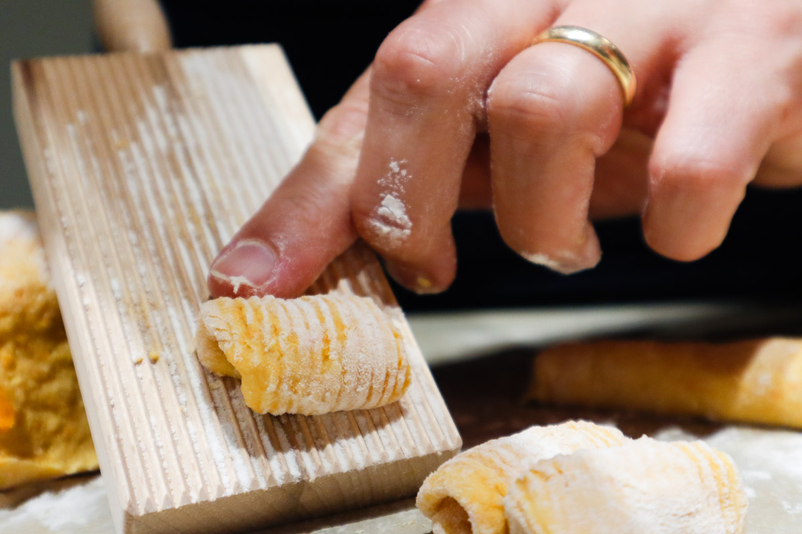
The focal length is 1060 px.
What's the biggest dimension of the dough roll at <305, 352>? No need to be exact.
approximately 37 mm
Edge to edge, how wide is the dough roll at <305, 352>? No need to be exact.
approximately 21 mm
camera to the gold wedding ring distance pls
No need to be exact.
approximately 208 mm
Longest side of the gold wedding ring — how long? No need to be exact.
approximately 19 mm
Estimate the real-world distance between the dough roll at <305, 352> and the gold wedding ring at <597, 51>. No need to be exact.
approximately 83 mm
